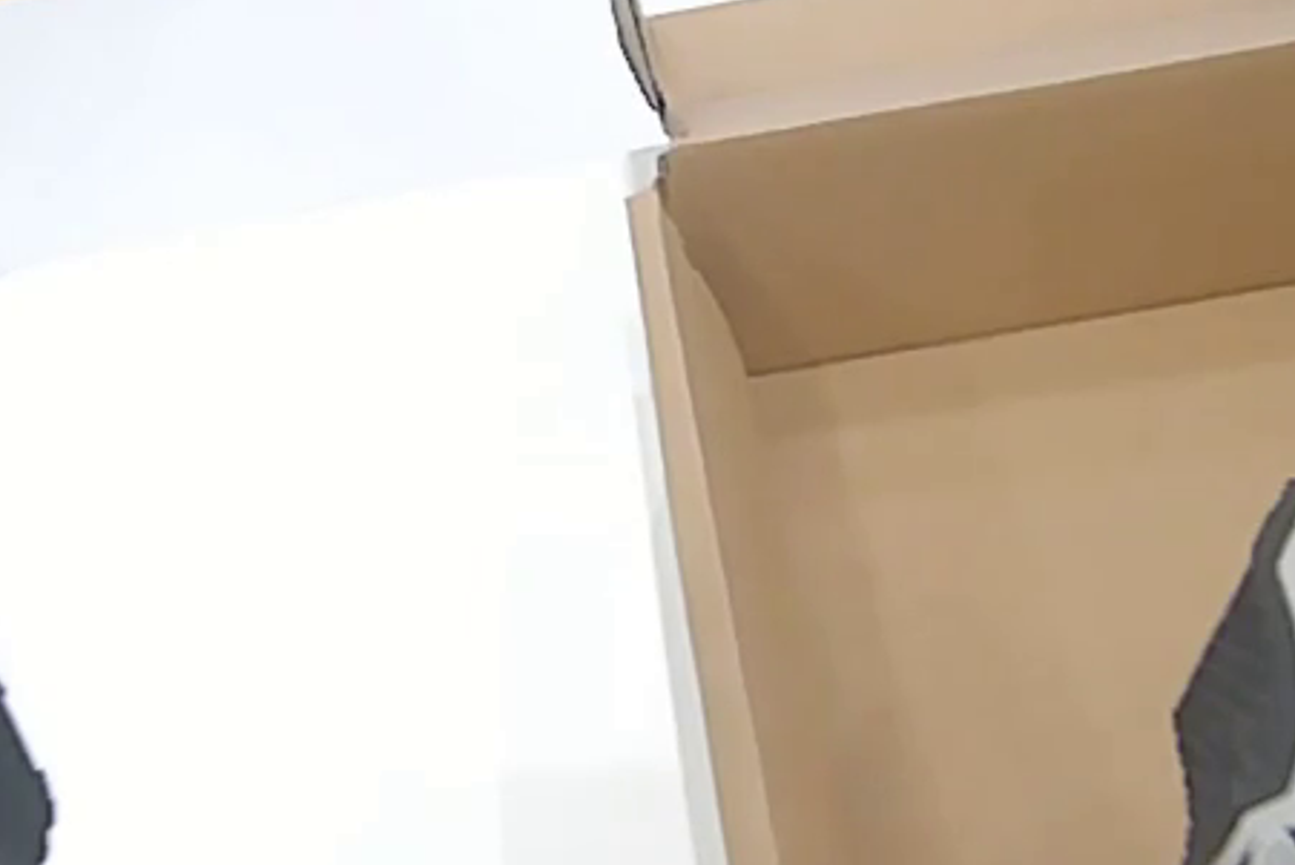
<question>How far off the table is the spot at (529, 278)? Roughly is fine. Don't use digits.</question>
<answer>Zero inches.</answer>
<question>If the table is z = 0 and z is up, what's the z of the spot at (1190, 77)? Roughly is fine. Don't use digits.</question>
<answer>Three inches.</answer>
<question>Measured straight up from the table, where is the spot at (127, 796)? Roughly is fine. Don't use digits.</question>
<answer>Zero inches.</answer>
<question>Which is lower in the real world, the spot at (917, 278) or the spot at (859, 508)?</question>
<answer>The spot at (859, 508).</answer>
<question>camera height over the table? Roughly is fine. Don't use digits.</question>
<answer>Eleven inches.</answer>
